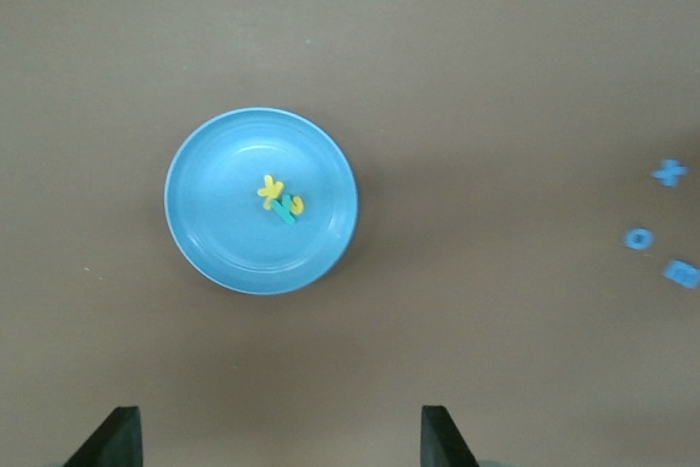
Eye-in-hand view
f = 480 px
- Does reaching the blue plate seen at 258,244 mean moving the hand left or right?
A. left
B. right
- A
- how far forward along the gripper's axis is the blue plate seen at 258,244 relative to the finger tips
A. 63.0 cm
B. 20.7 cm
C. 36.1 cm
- C
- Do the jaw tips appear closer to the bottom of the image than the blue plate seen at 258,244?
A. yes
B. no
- A
